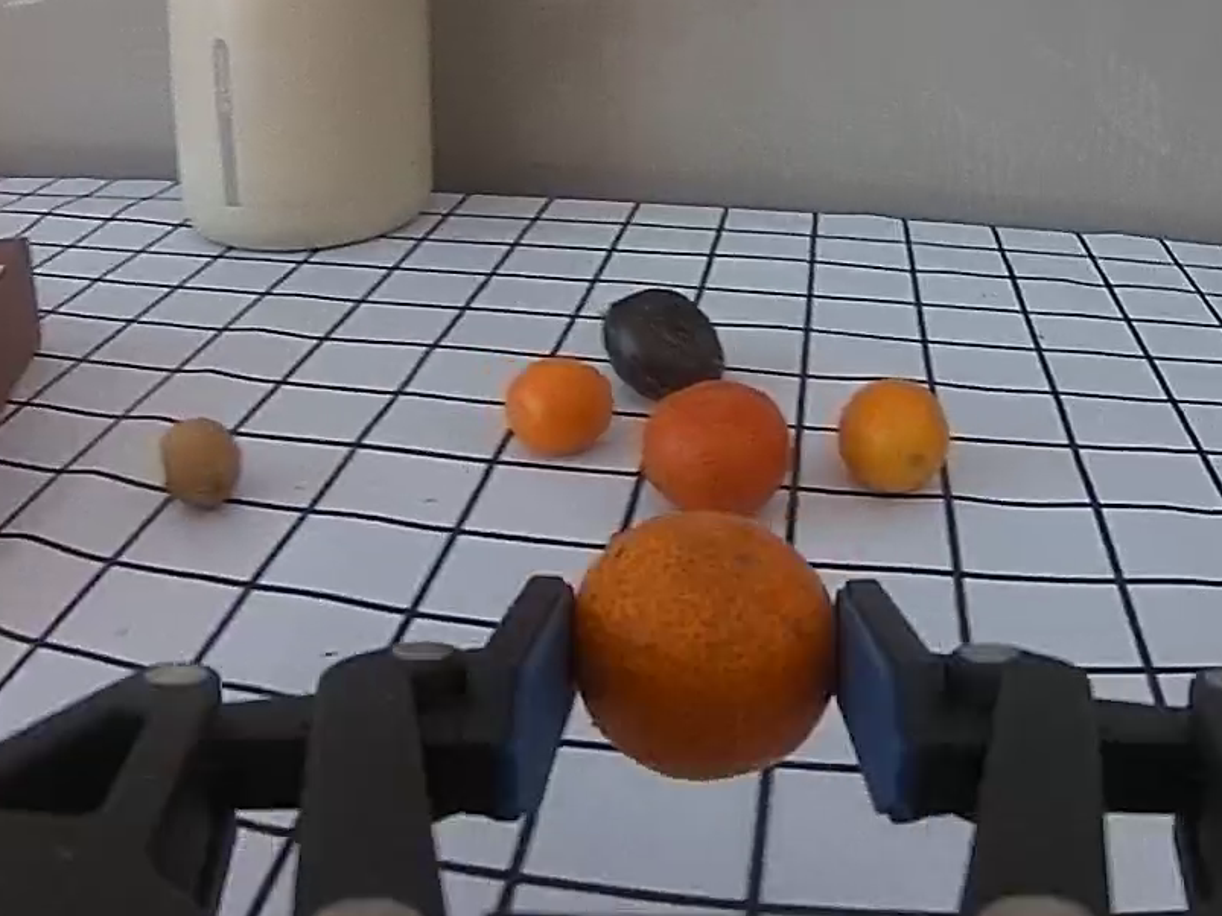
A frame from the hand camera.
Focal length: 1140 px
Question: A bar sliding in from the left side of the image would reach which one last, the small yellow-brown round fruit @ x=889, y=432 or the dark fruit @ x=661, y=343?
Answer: The small yellow-brown round fruit

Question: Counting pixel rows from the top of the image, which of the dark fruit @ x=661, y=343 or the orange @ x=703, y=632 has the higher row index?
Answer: The orange

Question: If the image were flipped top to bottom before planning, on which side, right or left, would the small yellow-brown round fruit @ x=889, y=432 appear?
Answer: Right

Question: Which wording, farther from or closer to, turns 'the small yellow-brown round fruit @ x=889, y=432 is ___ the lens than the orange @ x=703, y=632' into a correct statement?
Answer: Farther from

